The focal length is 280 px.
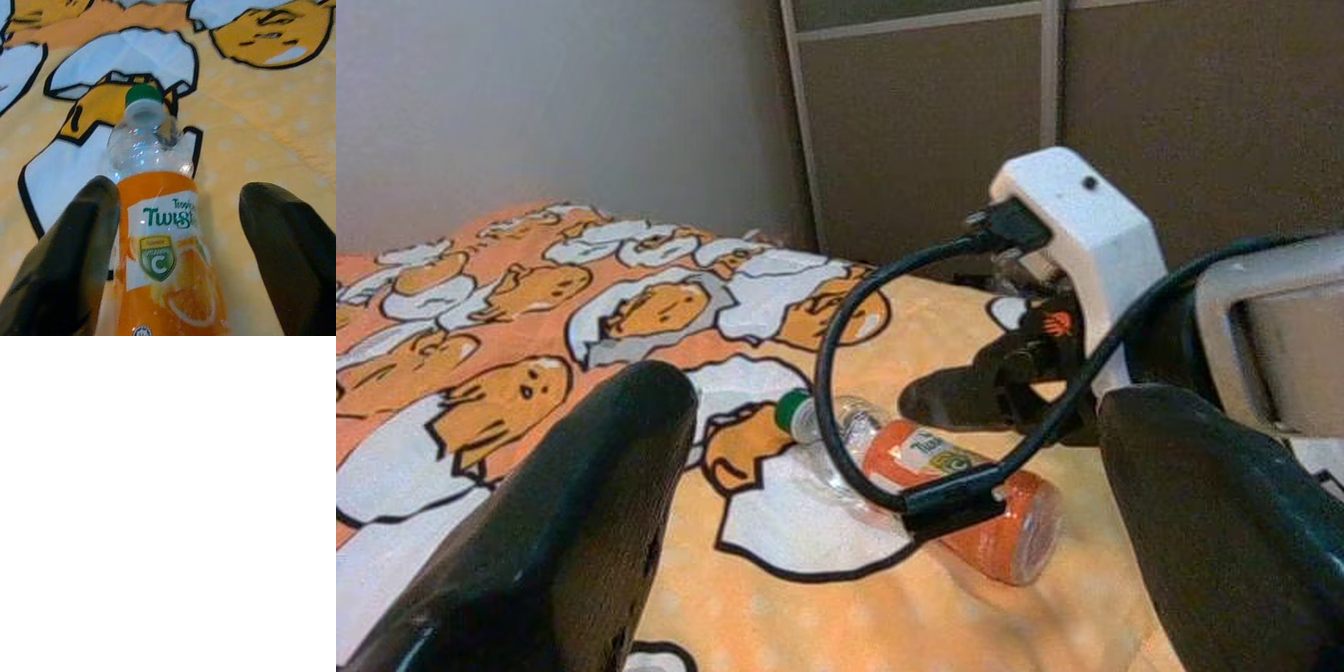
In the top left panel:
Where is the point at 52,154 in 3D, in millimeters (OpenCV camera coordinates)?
(-82, -9, 200)

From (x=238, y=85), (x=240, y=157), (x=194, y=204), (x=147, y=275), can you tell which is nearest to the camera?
(x=147, y=275)

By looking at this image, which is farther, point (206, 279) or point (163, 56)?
point (163, 56)

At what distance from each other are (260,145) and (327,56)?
0.411ft

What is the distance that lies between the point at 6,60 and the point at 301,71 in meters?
0.281

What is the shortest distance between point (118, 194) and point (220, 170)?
0.098 m

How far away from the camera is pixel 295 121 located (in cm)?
21.1

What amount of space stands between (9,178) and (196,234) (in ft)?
0.439

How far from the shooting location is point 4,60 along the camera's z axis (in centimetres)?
28.1

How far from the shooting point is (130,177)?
15.7 cm

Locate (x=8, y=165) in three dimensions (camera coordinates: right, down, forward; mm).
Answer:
(-113, -2, 198)

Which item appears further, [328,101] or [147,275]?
[328,101]

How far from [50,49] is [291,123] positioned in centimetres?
24.2

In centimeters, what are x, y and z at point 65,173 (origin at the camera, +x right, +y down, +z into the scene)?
(-6.9, 0.4, 19.0)

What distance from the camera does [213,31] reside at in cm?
28.9

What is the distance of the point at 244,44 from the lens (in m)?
0.272

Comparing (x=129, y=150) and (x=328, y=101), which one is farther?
(x=328, y=101)

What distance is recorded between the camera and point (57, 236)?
66mm

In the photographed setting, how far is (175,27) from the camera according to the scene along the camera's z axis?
298mm

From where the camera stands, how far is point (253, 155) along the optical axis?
195 millimetres

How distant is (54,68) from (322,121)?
0.234m

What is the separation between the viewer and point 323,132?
20.3cm

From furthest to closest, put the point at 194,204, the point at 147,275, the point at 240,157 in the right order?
the point at 240,157, the point at 194,204, the point at 147,275
